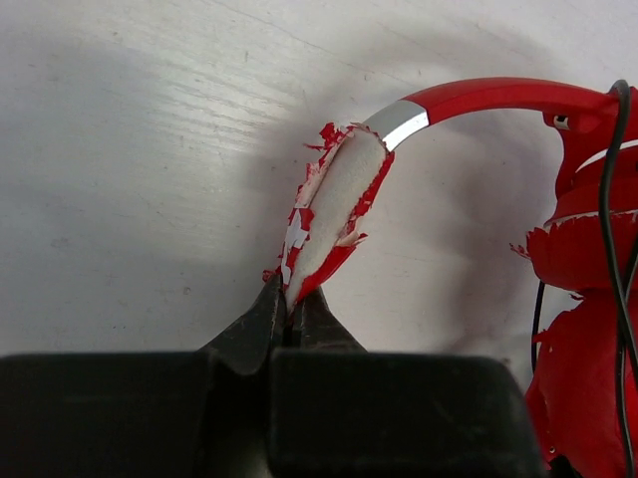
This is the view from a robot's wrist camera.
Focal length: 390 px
**Question:** Point <48, 102> is how far from the camera (cm)? A rough figure will do. Just the number.
**Answer:** 10

**Question:** Do you think point <139, 28> or point <617, 424> is closer to the camera?
**Answer:** point <139, 28>

**Question:** I'm checking: point <170, 229> further than 22 cm from the camera? Yes or no?
**Answer:** No

